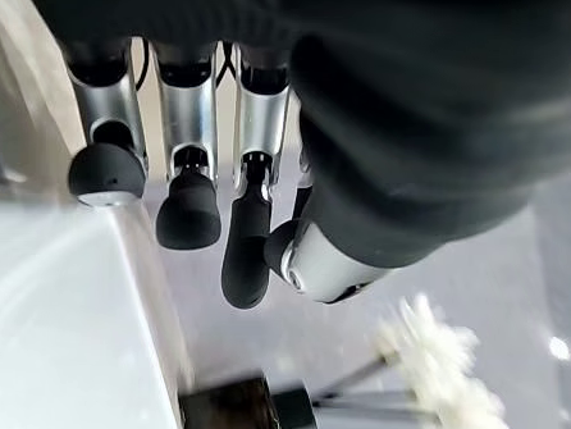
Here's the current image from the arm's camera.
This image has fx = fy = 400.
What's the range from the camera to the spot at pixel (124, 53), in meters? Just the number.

0.103

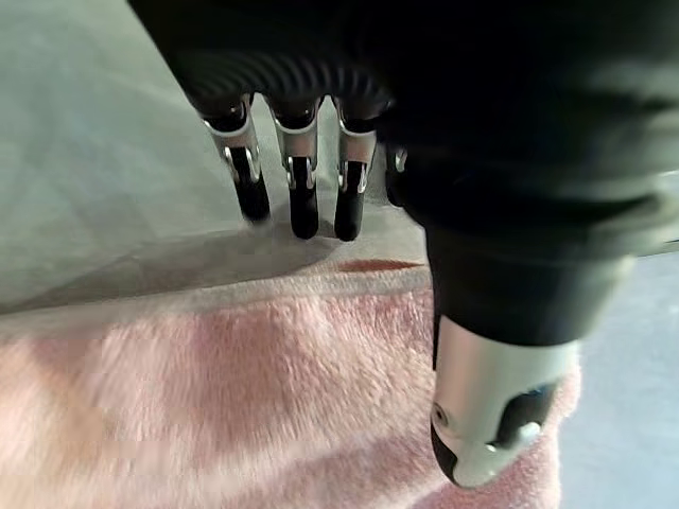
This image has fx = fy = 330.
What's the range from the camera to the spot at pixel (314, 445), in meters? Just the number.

0.120

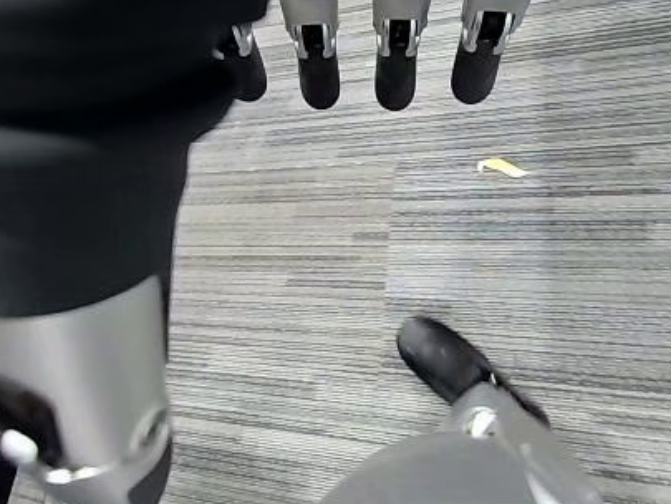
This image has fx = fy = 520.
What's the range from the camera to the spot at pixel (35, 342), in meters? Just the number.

0.064

